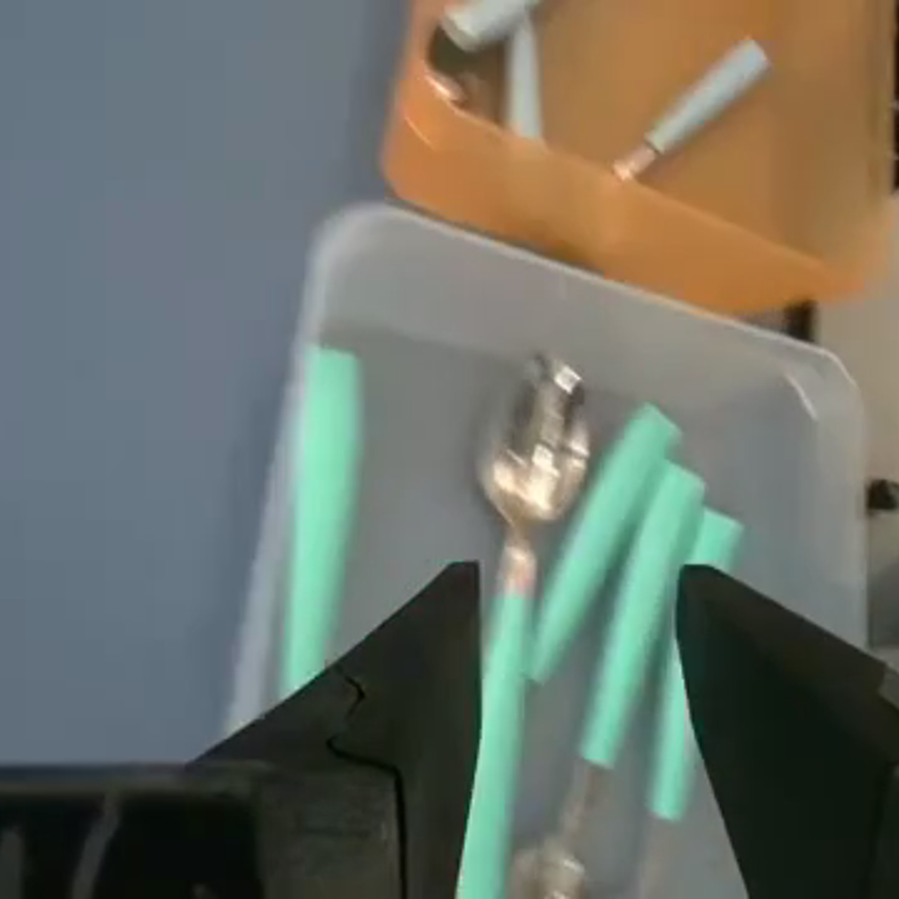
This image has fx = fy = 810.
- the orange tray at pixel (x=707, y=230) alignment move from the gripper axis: right 5.5 centimetres / up 3.4 centimetres
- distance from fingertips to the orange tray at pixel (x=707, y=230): 19.4 centimetres
